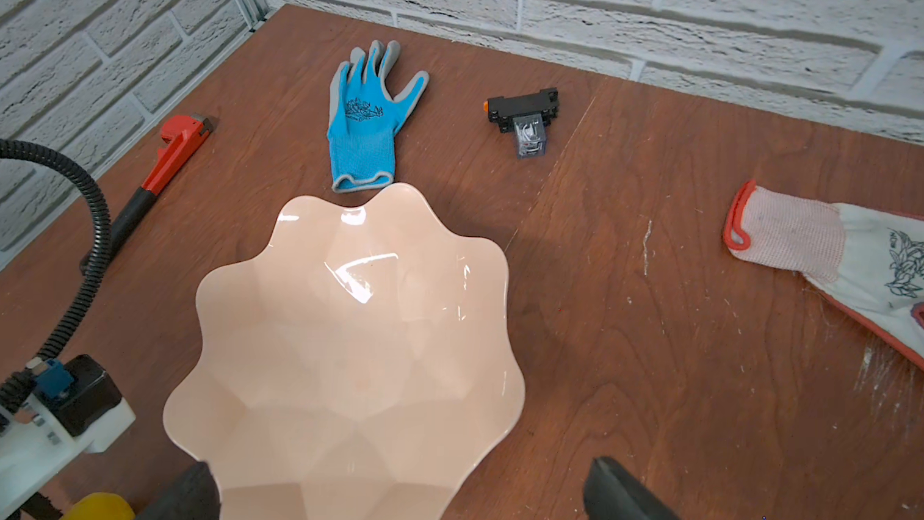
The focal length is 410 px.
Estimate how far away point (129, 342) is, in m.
0.408
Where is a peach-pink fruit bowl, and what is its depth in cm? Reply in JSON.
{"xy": [358, 335], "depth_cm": 34.9}
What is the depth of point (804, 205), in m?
0.327
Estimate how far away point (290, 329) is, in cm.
36.2
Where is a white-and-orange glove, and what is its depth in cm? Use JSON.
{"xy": [865, 270], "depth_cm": 29.5}
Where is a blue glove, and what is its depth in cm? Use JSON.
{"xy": [364, 119], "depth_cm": 48.2}
